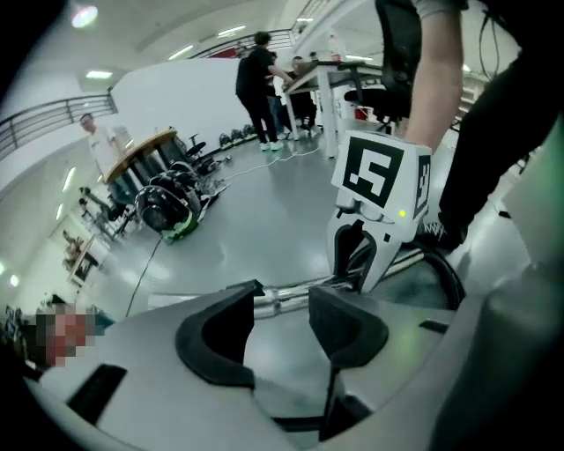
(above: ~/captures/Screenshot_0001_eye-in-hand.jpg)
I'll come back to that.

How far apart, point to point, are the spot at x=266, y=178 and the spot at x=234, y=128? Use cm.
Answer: 314.1 cm
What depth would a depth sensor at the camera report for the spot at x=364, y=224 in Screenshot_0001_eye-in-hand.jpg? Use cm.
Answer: 14.3 cm
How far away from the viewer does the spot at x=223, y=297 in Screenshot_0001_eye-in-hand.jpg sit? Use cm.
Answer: 6.7 cm
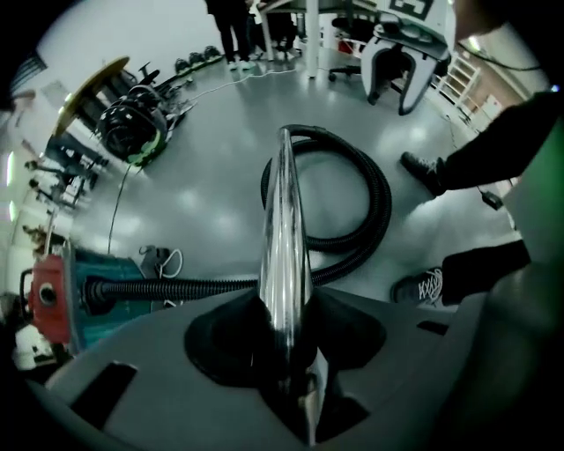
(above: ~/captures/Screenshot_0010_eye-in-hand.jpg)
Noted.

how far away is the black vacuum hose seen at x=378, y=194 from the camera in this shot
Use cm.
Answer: 40.2 cm
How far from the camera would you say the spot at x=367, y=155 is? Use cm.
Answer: 48.1 cm
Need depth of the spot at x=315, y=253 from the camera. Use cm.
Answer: 39.0 cm
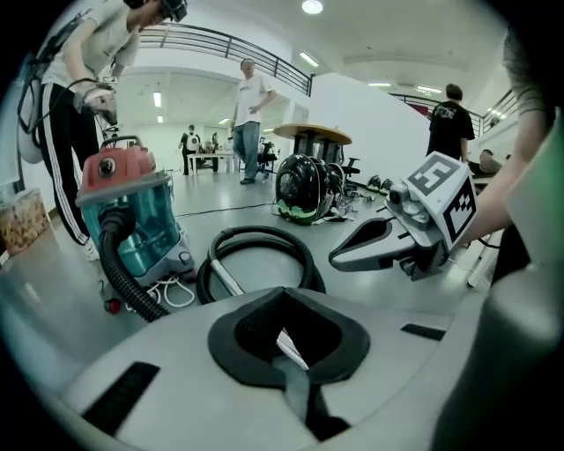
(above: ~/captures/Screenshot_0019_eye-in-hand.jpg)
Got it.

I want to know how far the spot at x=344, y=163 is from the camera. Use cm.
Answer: 328.4 cm
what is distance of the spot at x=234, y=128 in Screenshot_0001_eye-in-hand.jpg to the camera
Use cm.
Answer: 302.9 cm
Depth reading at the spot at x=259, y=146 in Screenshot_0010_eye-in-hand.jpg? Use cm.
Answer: 53.2 cm
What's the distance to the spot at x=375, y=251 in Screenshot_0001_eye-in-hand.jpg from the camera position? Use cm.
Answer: 13.2 cm
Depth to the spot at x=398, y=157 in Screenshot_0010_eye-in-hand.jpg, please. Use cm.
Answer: 47.4 cm
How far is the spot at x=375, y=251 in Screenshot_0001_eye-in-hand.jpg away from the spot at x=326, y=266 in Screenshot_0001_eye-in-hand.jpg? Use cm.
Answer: 35.5 cm
